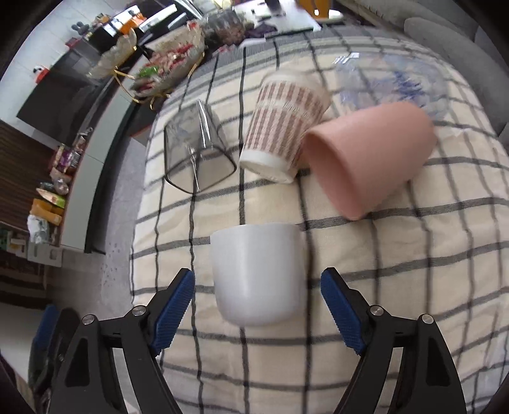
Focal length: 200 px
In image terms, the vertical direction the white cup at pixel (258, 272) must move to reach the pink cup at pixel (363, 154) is up.
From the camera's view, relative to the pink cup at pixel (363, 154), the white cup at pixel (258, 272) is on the left.
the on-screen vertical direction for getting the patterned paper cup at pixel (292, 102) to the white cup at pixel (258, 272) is down
